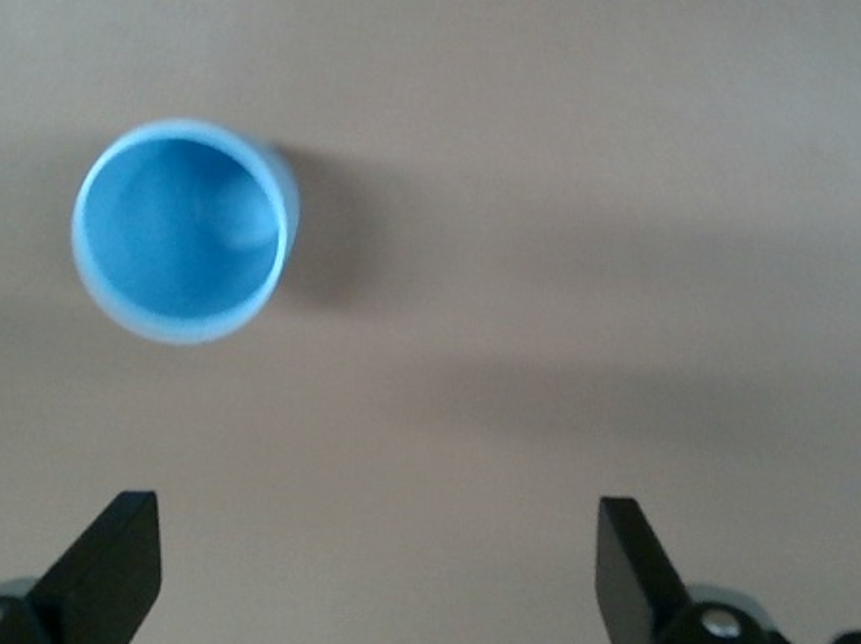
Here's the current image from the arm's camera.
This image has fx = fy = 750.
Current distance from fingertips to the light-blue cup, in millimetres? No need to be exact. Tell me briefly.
Around 238 millimeters to the light-blue cup.

